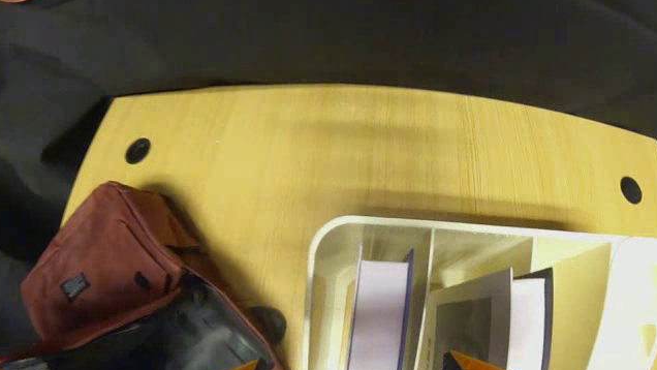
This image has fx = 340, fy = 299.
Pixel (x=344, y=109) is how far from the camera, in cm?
about 51.4 cm
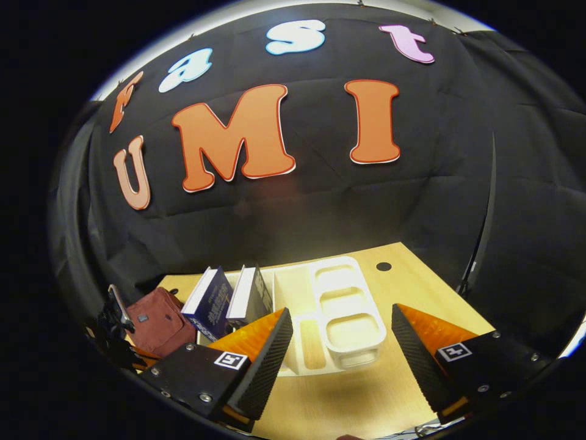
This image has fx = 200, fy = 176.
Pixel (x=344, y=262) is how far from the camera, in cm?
about 40.8 cm
